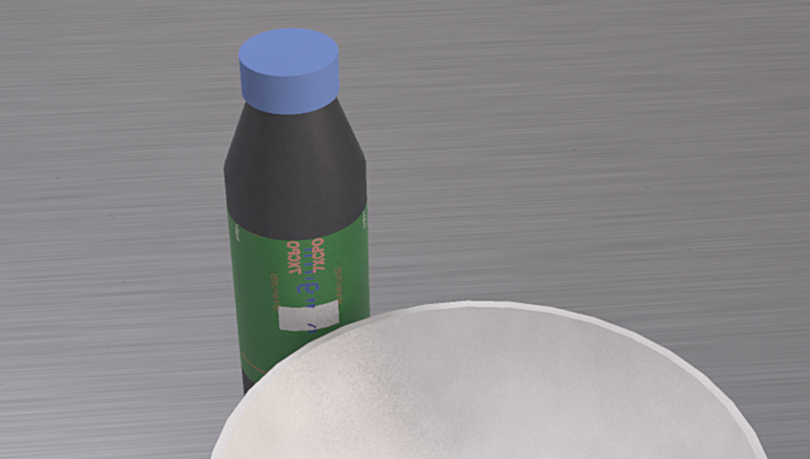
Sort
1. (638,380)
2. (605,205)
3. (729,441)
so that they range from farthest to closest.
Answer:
(605,205), (638,380), (729,441)

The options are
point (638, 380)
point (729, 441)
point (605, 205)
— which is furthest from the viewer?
point (605, 205)

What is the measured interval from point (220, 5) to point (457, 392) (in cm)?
34.0

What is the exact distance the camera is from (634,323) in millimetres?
557

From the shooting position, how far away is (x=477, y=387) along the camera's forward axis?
495 millimetres

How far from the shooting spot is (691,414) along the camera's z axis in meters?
0.464

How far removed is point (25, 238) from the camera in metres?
0.603

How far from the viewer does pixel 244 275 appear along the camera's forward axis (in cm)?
48.3

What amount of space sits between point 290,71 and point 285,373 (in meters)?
0.095

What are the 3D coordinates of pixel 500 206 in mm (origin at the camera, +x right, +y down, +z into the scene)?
(40, -10, 620)

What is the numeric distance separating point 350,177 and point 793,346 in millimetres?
187

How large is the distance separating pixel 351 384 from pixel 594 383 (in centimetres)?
7.9

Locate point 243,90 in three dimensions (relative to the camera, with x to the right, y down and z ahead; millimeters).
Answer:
(-49, -42, 454)

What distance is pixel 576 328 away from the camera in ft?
1.601

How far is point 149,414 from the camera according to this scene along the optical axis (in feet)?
1.700

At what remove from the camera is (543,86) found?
2.295 feet

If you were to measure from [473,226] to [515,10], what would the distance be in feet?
0.625

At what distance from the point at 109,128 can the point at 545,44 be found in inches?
8.46

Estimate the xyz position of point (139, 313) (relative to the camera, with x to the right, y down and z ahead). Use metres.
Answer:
(-0.100, 0.031, 0.564)

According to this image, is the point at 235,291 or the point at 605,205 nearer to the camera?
the point at 235,291

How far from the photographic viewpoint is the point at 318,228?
0.464 meters

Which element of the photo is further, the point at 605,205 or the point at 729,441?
the point at 605,205
